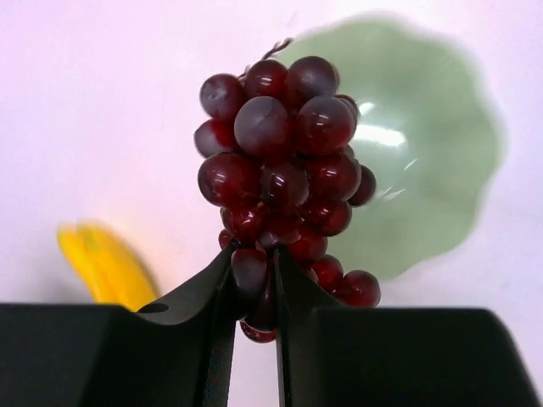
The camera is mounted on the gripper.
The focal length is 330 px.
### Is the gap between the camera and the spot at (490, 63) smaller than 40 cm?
yes

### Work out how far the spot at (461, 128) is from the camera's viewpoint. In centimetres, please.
31.5 cm

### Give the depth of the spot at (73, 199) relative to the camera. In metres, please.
0.461 m

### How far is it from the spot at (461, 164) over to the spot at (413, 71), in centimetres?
10.0 cm

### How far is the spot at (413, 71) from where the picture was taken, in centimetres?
31.7 cm

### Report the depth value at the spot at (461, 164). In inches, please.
12.5 in

